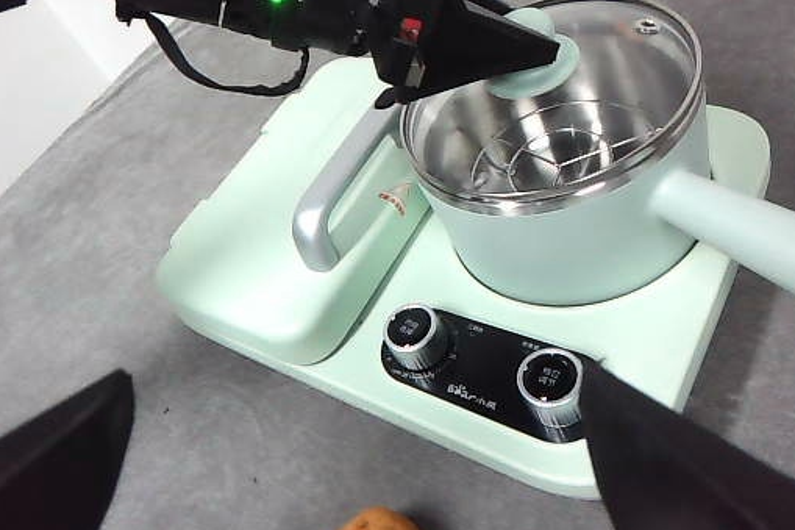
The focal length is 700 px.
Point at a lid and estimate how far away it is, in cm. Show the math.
Pixel: (497, 146)
Opposite edges: (446, 201), (679, 16)
Size in the image = √((679 - 446)² + (201 - 16)²) = 298 px
Physical size ≈ 14.7 cm
Depth = focal length · physical size / size in the image = 700 · 14.7 / 298 = 34.5 cm
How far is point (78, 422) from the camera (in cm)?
10.1
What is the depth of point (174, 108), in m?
0.851
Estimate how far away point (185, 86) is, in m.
0.878
